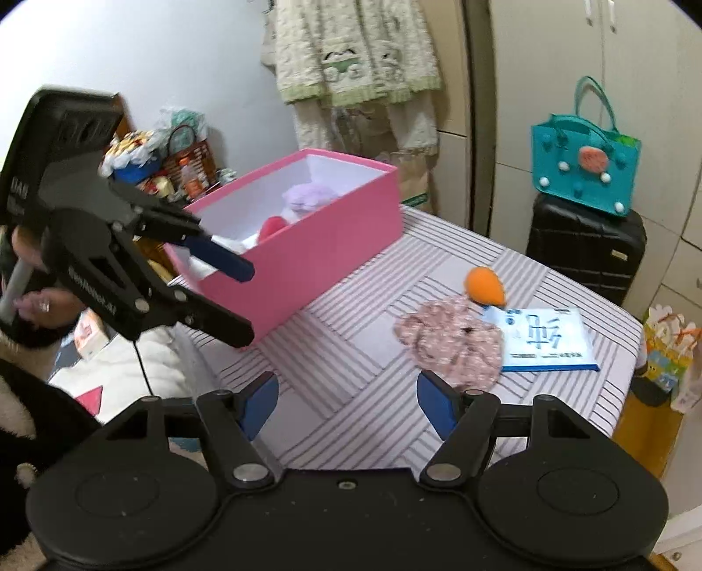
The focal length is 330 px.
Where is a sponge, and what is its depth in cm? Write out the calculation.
Location: (483, 286)
Edge pixels: (483, 305), (487, 267)
Size in pixels = √((487 - 483)² + (305 - 267)²) = 38 px
Physical size ≈ 4.1 cm
Distance = focal length × physical size / size in pixels = 330 × 4.1 / 38 = 35.6 cm
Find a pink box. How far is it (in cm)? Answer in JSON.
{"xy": [310, 254], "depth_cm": 35.5}
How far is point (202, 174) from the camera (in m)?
1.08
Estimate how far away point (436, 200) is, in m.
1.39
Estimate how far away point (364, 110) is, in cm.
125.0
